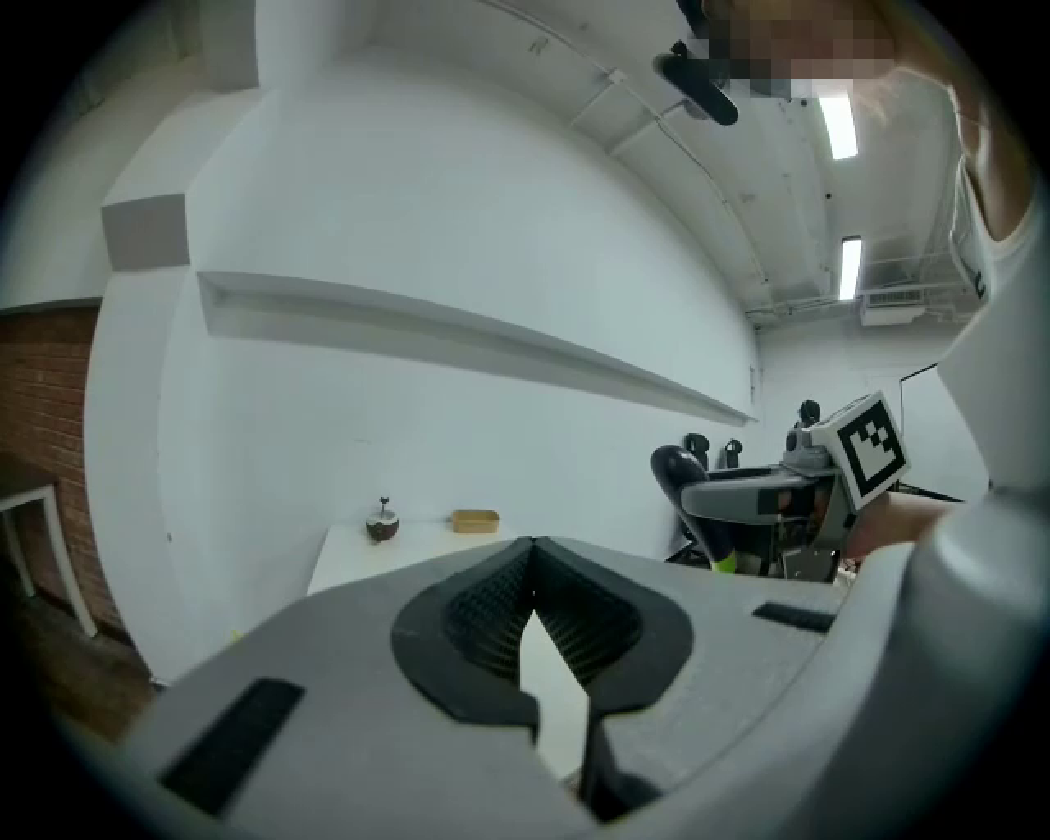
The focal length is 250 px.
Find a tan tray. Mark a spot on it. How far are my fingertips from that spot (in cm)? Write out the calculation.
Where the fingertips would meet: at (545, 530), depth ≈ 11.0 cm
Tan tray: at (465, 520), depth ≈ 81.3 cm
Forward = object depth - fingertip depth = 81.3 - 11.0 = 70.3 cm
Right of the fingertips ≈ -22.9 cm
Down from the fingertips ≈ 31.2 cm
Total distance = sqrt(forward^2 + right^2 + down^2) = sqrt(70.3^2 + (-22.9)^2 + 31.2^2) = 80.2 cm
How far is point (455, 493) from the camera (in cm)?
88.0
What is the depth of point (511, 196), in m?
0.831
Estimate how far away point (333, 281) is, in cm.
53.4
